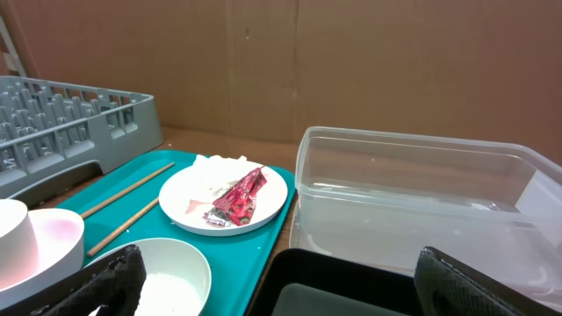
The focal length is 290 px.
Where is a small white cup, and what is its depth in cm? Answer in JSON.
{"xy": [13, 246], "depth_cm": 23.6}
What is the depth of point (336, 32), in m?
0.53
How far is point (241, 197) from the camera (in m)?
0.41
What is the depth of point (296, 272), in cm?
29.7
